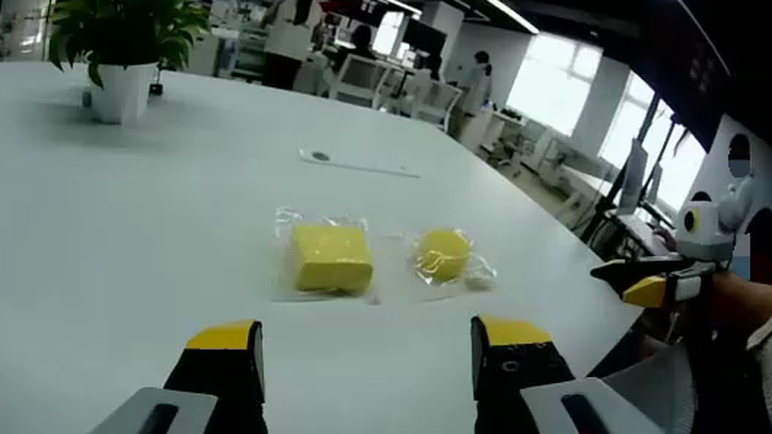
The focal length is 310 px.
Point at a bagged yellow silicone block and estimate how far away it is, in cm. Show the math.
Position in the image: (331, 259)
Edges: (292, 258), (370, 258)
Span in pixels = 370 - 292 = 78 px
Real span ≈ 9.0 cm
Depth = focal length * real span / span in pixels = 310 * 9.0 / 78 = 35.8 cm
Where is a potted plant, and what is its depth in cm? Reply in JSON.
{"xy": [131, 25], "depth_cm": 38.5}
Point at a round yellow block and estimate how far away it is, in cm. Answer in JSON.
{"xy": [442, 258], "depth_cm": 41.3}
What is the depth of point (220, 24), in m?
4.51
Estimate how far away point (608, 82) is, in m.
3.80
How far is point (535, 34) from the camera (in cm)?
500.1
